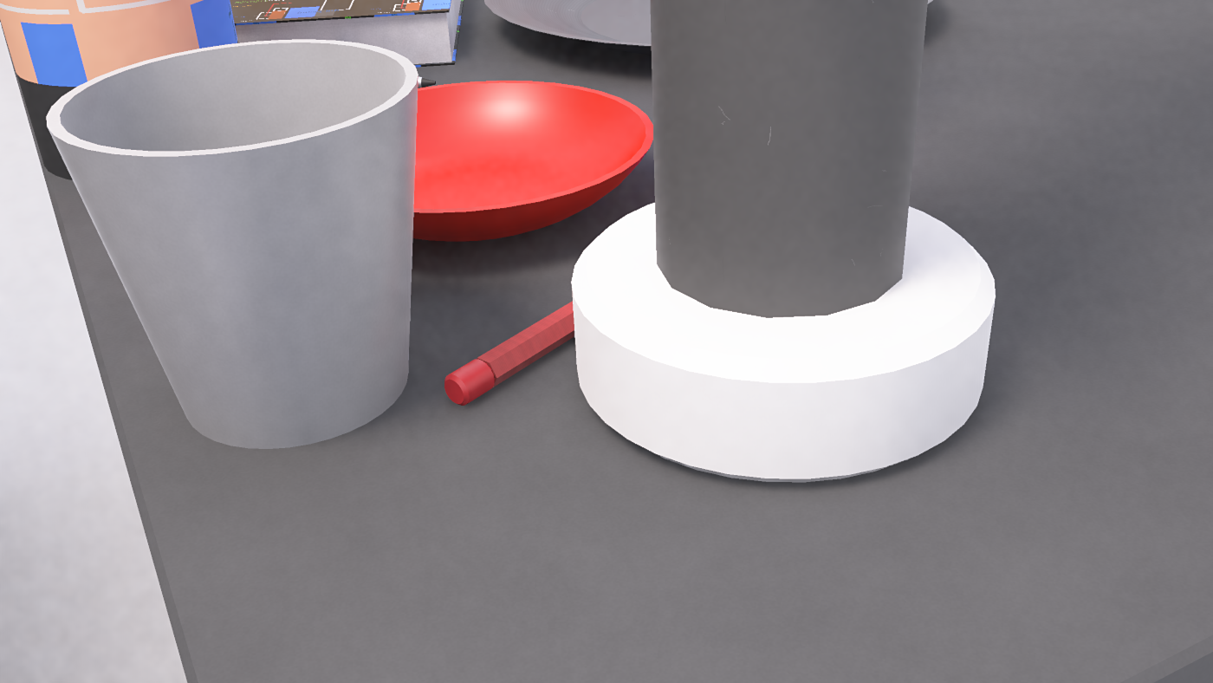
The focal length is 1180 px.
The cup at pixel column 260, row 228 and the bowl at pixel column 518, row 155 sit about 212 mm from each other.
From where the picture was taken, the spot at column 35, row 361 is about 2202 mm away.
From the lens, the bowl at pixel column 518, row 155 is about 471 mm away.
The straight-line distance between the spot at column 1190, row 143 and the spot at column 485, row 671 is 369 mm.
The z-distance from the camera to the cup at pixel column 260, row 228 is 268 mm.
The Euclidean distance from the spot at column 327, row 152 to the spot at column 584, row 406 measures 99 mm.
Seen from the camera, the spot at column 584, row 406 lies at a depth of 320 mm.
